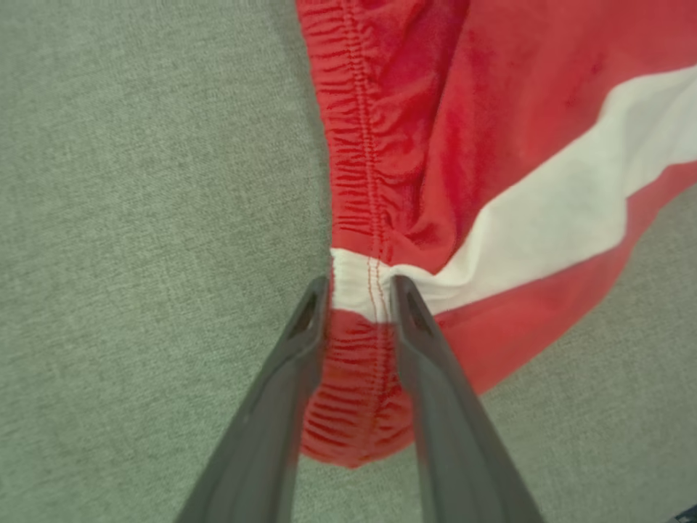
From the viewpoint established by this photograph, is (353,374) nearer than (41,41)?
Yes

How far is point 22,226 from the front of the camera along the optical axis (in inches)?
4.87

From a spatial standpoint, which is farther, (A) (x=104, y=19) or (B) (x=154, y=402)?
(A) (x=104, y=19)

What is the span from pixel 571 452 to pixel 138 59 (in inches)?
9.12

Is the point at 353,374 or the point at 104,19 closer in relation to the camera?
the point at 353,374

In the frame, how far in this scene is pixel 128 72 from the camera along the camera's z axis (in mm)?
136

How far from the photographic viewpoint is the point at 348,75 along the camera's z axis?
0.123 metres

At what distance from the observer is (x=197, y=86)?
0.137m

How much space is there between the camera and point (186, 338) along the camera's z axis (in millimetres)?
122

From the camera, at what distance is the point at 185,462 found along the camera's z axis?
118 millimetres

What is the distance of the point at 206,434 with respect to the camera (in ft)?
0.392

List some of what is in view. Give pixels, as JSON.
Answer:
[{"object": "garment", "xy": [472, 146]}]

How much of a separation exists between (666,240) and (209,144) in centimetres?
19.3

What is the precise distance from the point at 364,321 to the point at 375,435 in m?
0.041

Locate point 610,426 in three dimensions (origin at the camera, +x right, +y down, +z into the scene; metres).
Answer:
(0.108, 0.068, 0.134)

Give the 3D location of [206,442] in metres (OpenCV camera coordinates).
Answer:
(-0.050, 0.063, 0.119)

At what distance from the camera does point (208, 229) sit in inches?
5.03

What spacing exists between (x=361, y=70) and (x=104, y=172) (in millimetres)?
100
